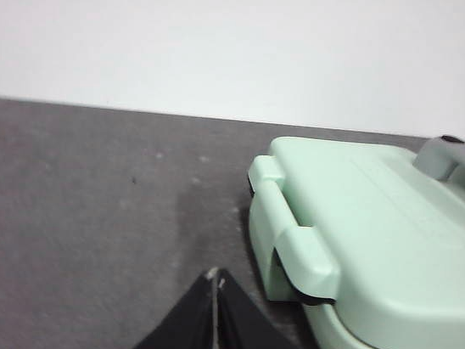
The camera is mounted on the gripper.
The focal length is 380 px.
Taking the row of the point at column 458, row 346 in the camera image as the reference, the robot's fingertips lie above it.
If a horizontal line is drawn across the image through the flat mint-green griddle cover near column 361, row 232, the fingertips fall below it.
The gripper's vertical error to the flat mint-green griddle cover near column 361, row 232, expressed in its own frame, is 4.5 cm down.
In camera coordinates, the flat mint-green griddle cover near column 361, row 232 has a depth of 25.7 cm.
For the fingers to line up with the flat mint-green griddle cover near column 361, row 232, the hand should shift 9.7 cm right.
